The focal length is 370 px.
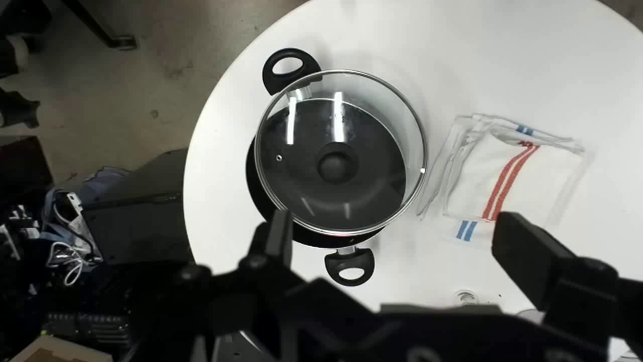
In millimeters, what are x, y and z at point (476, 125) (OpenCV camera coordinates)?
(239, -90, 575)

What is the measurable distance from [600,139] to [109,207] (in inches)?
47.65

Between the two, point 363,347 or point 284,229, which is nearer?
point 363,347

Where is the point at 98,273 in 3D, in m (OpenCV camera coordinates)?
(-0.768, 0.311, 1.263)

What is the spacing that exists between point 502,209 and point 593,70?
236 mm

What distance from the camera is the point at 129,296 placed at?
3.745 ft

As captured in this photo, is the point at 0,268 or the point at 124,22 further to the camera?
the point at 124,22

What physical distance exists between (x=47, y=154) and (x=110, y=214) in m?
0.813

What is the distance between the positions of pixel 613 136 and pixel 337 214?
43.6 cm

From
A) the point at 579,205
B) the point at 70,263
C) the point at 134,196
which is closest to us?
the point at 579,205

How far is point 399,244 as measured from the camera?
69.6cm

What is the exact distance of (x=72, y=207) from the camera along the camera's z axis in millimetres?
1259

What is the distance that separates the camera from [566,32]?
1.706 feet

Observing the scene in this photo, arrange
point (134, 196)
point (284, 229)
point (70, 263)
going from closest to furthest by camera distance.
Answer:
point (284, 229)
point (134, 196)
point (70, 263)

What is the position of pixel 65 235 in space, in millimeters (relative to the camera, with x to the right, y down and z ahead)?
(-876, 178, 1255)

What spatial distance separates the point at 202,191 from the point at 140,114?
955 millimetres

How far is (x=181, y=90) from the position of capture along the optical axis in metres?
1.428

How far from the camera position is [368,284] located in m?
0.745

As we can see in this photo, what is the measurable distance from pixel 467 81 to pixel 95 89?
148.6 centimetres

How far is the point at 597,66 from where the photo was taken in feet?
1.736

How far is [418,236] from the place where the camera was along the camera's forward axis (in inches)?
26.87

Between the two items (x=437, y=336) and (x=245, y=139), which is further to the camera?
(x=245, y=139)

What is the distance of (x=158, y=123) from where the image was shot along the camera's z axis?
1498 millimetres
